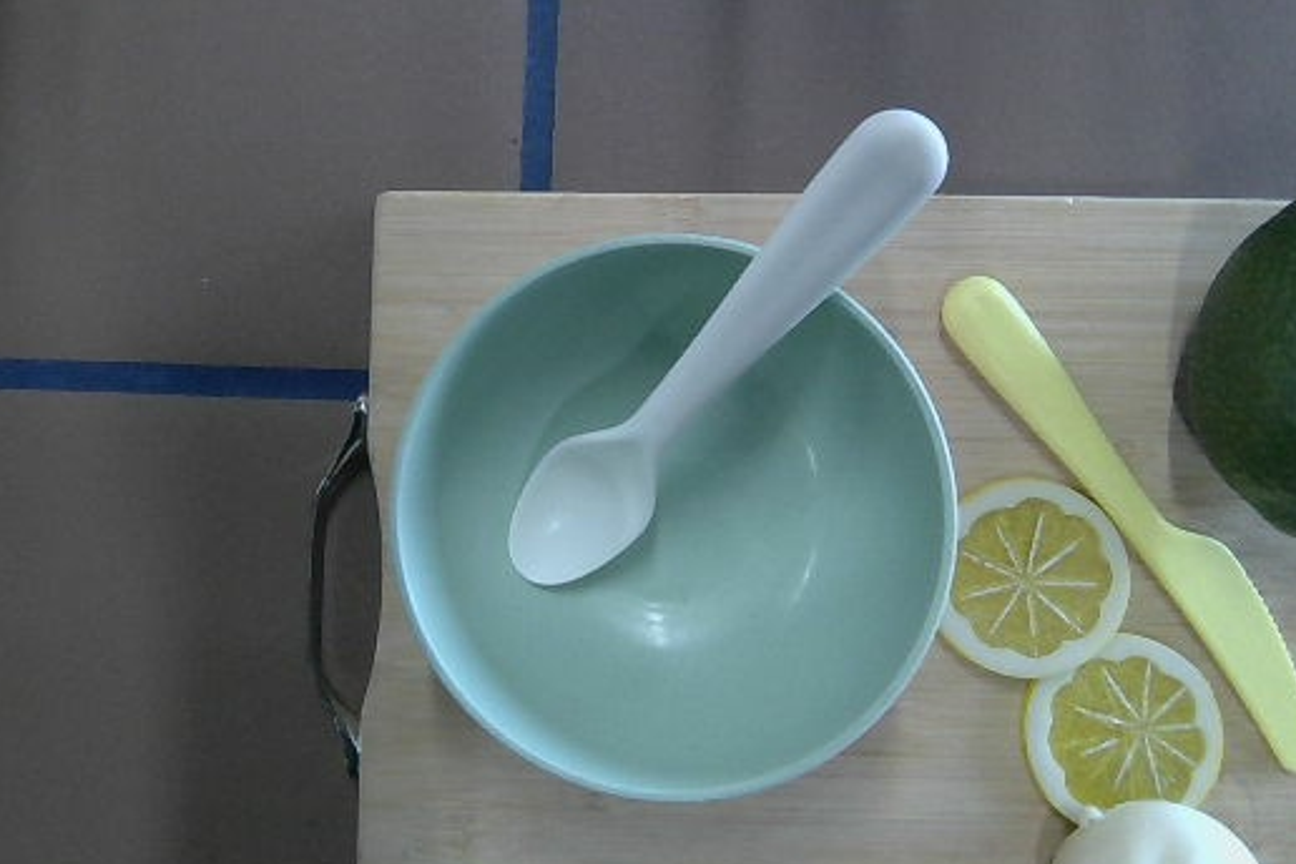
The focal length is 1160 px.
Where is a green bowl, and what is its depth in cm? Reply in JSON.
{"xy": [717, 664], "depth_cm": 31.8}
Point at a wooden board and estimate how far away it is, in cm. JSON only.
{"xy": [900, 860], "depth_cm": 35.1}
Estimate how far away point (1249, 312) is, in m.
0.314
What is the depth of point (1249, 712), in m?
0.349
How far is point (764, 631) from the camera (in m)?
0.319
